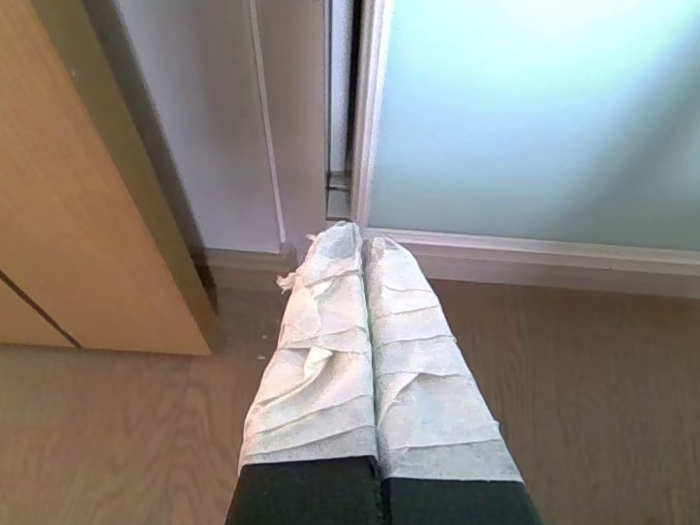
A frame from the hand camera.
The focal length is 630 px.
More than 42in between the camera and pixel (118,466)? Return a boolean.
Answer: false
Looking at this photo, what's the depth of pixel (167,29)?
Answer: 40cm
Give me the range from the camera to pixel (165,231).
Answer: 47cm
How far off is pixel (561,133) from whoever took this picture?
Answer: 54cm
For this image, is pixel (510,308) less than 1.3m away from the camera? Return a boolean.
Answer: true
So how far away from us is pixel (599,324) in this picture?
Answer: 77cm
